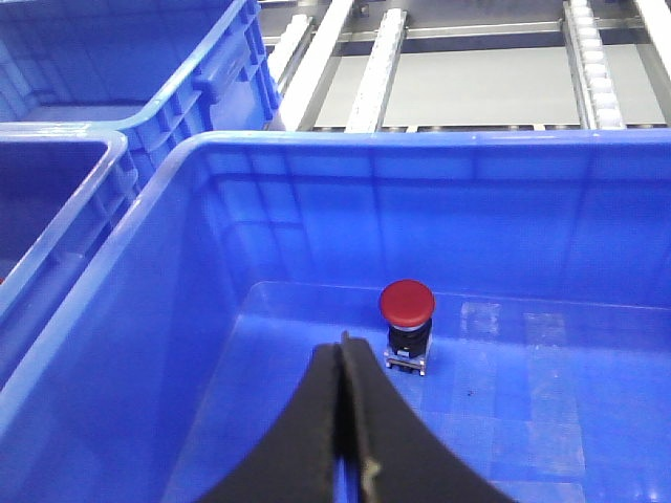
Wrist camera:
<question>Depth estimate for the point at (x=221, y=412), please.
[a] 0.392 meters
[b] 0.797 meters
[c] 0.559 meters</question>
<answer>a</answer>
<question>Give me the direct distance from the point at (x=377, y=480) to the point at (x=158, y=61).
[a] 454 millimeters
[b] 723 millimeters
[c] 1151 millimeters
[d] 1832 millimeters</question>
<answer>b</answer>
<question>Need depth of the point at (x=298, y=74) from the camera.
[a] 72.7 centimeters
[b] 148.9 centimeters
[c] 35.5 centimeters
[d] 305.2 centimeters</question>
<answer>a</answer>
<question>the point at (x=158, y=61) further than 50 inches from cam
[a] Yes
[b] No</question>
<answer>b</answer>
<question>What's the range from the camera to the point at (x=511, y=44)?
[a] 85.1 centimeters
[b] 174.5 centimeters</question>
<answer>a</answer>
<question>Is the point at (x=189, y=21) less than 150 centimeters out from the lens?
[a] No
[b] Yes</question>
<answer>b</answer>
